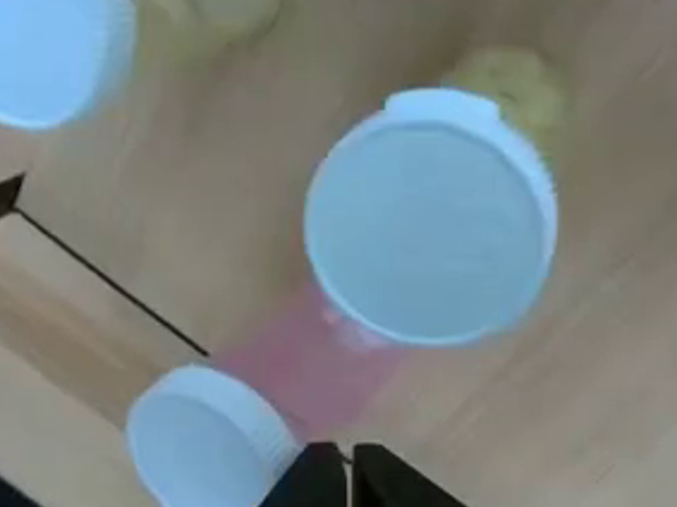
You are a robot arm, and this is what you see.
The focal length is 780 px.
Suppose the small bottle at 58,8 gets packed so it sits right over the white cap at 429,202. In the photo, does the small bottle at 58,8 move left or right?
Right
Rotate the picture 90 degrees clockwise. Does the small bottle at 58,8 end up above or below the white cap at 429,202?
Above
Suppose the gripper picks items starting from the bottom of the frame and working up. Which of the white cap at 429,202 or the small bottle at 58,8 does it pick first?
The white cap
Counting pixel rows from the top of the image, which of the white cap at 429,202 or the small bottle at 58,8 has the lower row index?
The small bottle
